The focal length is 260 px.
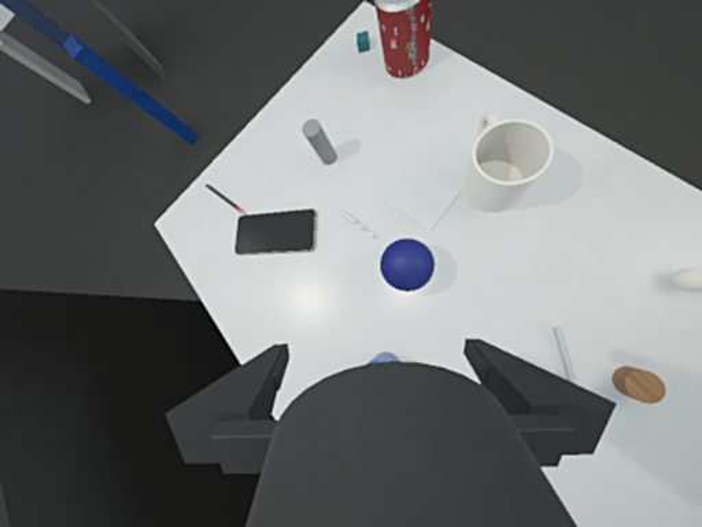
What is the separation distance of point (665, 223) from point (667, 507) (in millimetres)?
299

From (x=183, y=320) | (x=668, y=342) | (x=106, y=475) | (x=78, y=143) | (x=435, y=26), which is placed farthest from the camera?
(x=78, y=143)

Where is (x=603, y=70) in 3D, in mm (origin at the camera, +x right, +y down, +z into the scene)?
(973, -741, 994)

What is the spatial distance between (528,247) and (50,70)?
293.1 centimetres

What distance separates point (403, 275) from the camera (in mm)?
307

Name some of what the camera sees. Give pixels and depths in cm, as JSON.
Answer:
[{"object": "ball", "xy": [407, 265], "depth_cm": 30.4}, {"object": "bulb", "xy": [687, 279], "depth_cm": 27.1}, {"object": "mug", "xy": [505, 161], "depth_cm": 35.8}, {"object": "phone", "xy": [277, 232], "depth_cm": 43.4}, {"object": "cylinder", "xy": [639, 384], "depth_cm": 26.7}]

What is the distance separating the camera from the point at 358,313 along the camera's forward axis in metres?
0.380

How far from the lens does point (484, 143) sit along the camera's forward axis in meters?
0.319

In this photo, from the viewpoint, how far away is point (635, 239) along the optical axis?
0.307 m

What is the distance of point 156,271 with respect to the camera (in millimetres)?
1424

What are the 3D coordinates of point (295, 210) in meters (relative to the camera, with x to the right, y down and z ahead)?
(-0.093, -0.088, 0.433)

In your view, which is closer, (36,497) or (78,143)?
(36,497)

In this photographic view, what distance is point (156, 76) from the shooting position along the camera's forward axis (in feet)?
5.737

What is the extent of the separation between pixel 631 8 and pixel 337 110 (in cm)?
144.0

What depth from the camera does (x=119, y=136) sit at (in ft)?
5.696

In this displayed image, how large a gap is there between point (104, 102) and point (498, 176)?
2686 mm

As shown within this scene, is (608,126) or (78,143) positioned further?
(78,143)

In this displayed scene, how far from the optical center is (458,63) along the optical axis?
411 millimetres
